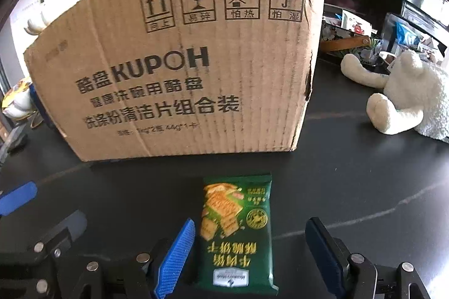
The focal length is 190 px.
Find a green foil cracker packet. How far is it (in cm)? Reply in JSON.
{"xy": [235, 262], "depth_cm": 10.5}
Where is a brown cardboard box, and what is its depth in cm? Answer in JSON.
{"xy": [191, 54], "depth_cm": 8.7}
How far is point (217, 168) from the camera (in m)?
0.158
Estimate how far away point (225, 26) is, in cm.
7.6
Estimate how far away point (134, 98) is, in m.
0.106
